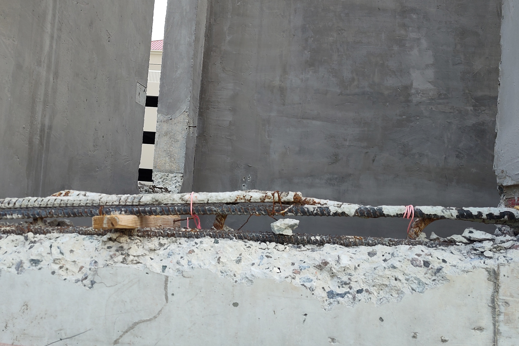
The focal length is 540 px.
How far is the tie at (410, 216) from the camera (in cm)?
86.5
